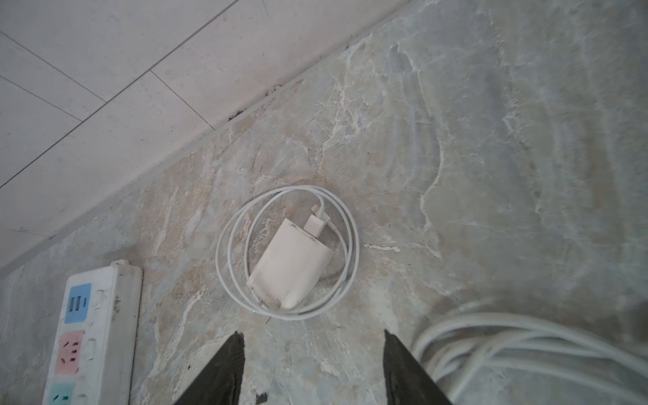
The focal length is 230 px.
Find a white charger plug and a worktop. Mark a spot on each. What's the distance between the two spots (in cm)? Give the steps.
White charger plug: at (291, 267), depth ≈ 17.0 cm
Worktop: at (456, 140), depth ≈ 17.8 cm
Gap across the image ≈ 15.8 cm
Depth gap = 17.8 - 17.0 = 0.8 cm
Total distance = √(gap across the image² + depth gap²) = √(15.8² + 0.8²) = 15.8 cm
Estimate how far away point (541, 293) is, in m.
0.138
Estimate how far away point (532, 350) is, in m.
0.126
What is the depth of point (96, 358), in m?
0.208
